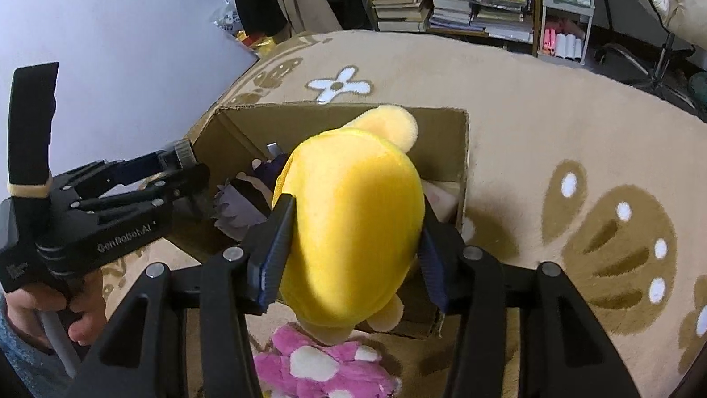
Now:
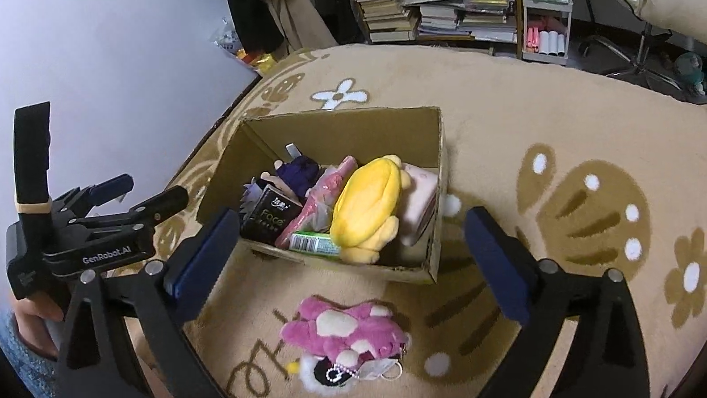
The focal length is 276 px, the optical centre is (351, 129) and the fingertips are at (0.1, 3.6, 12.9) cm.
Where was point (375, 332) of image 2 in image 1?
[359, 382]
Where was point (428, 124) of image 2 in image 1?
[450, 129]
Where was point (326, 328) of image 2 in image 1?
[301, 369]
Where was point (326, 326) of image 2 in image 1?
[301, 366]
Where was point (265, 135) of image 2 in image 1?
[246, 127]
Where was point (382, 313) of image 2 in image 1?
[369, 357]
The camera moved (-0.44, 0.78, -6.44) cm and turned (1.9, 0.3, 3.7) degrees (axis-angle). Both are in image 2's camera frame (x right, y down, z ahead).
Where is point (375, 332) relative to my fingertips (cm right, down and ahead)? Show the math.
Same point in image 1: (359, 382)
Lens distortion: too large to triangulate
Depth ≈ 19.6 cm
Right of the camera ≈ 2.2 cm
Down from the camera ≈ 18.0 cm
Offset = (right, down, depth) − fingertips = (2.2, 18.0, 19.6) − (0.1, 3.6, 12.9) = (2.1, 14.4, 6.7) cm
Is that point where the fingertips would close? no
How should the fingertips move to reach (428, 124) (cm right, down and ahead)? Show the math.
Same point in image 1: (450, 129)
Lens distortion: small
With the camera's turn undone = (450, 129) rotated by (-1.9, -0.3, -3.7) degrees = (448, 132)
Disparity in x = 448 − 428 = 20 px
Pixels from centre = 448 − 351 = 97 px
Depth = (focal length × move right − pixels from centre × move ahead) / disparity = (276 × (-0.44) − 97 × (-6.44)) / 20 = (-121.44 − (-624.68)) / 20 = 503.24 / 20 = 25.2 cm
Right of the camera ≈ 7.2 cm
Down from the camera ≈ -0.5 cm
Offset = (right, down, depth) − fingertips = (7.2, -0.5, 25.2) − (0.1, 3.6, 12.9) = (7.1, -4.1, 12.3) cm
Is that point where the fingertips would close? no
